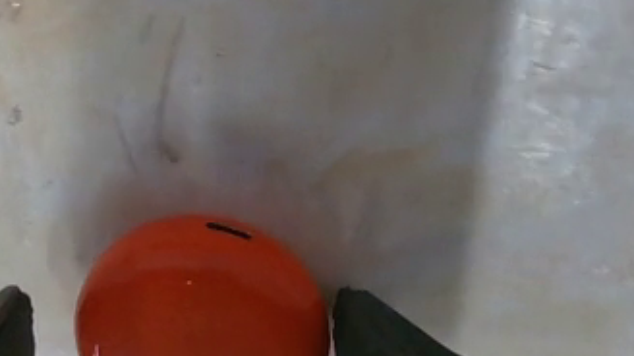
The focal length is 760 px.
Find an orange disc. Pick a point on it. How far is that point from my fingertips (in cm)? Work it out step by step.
Where the fingertips would meet: pixel (189, 300), depth ≈ 14.9 cm
Orange disc: pixel (201, 322), depth ≈ 13.9 cm
Forward = object depth − fingertip depth = 13.9 − 14.9 = -1.0 cm
Right of the fingertips ≈ 0.2 cm
Down from the fingertips ≈ 0.3 cm
Distance = √(forward² + right² + down²) = √((-1.0)² + 0.2² + 0.3²) = 1.1 cm
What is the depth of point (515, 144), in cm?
13.0
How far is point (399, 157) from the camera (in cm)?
13.5
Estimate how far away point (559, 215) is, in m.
0.13
